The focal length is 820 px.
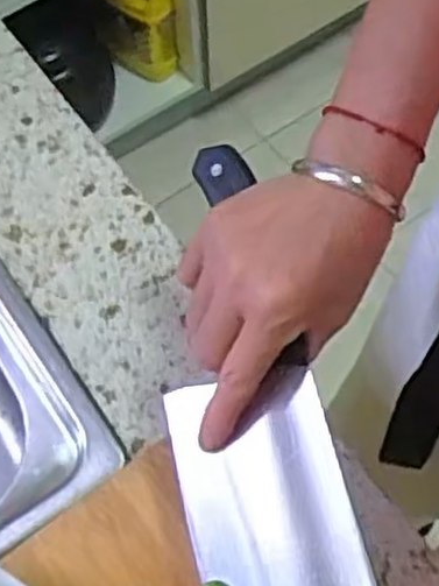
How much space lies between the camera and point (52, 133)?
601 millimetres

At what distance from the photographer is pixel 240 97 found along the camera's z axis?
5.269 feet

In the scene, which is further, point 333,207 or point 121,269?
point 121,269

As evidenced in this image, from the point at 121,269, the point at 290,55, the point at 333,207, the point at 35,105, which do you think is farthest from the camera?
the point at 290,55

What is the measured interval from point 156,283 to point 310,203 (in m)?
0.180

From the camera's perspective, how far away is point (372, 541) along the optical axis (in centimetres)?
47.6

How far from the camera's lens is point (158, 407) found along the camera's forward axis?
1.675 feet

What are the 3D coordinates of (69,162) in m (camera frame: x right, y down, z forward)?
(-0.110, -0.095, 0.591)

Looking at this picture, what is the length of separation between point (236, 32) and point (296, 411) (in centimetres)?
111.6

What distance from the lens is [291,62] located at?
1.597 meters

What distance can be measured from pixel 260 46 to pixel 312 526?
1186 mm

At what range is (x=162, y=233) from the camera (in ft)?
1.851

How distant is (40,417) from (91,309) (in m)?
0.077

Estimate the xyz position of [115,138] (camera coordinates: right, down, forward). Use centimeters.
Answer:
(-18.7, -28.0, 146.4)

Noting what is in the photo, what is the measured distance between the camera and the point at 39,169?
590 mm

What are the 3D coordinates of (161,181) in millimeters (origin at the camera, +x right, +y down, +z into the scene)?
(-113, -217, 1580)

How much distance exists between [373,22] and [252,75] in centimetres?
116.2

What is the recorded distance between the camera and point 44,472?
1.661 ft

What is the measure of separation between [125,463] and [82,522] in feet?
0.150

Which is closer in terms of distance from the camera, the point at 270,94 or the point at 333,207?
the point at 333,207

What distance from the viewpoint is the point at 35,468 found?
50.7cm

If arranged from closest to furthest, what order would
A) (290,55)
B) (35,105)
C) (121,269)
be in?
(121,269)
(35,105)
(290,55)
